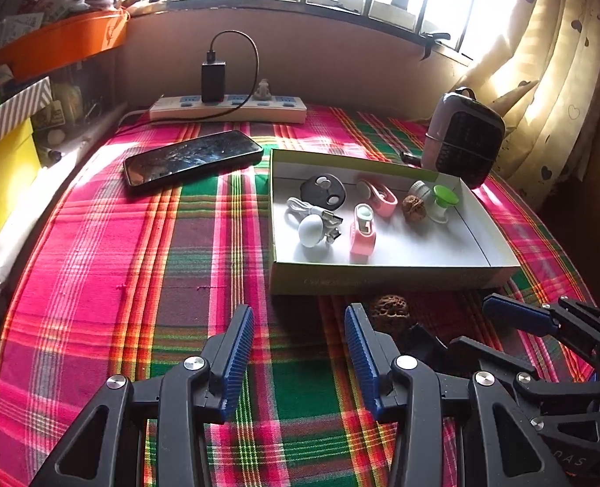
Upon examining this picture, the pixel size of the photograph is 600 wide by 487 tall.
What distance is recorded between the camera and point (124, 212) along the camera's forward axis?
0.216 metres

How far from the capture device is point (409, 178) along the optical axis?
293 millimetres

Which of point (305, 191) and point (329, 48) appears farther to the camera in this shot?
point (329, 48)

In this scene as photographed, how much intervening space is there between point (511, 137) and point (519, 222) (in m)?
0.494

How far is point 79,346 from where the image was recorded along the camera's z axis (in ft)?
0.415

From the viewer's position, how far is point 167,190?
245 millimetres

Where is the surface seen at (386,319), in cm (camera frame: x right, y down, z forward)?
(5.4, 4.8, 15.9)

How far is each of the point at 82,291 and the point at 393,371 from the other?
210 millimetres

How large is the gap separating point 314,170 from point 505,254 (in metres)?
0.224

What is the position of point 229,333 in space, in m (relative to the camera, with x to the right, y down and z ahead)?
(-0.027, 0.034, 0.096)

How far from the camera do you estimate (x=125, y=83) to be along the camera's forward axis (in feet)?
1.359

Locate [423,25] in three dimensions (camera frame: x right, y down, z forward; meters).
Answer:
(0.296, -0.521, 0.438)

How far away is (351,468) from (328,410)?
0.041m

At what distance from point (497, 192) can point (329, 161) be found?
13.94 inches

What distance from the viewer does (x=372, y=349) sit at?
0.280ft

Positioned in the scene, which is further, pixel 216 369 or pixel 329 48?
pixel 329 48

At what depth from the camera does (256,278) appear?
0.636ft

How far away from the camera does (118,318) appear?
0.149 meters

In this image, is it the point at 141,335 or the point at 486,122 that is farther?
the point at 486,122

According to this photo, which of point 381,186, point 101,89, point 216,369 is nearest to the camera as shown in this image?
point 216,369

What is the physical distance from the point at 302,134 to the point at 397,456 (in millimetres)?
395

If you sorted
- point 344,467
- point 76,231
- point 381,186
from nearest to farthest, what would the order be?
1. point 344,467
2. point 76,231
3. point 381,186

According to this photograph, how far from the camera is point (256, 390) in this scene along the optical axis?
139 mm
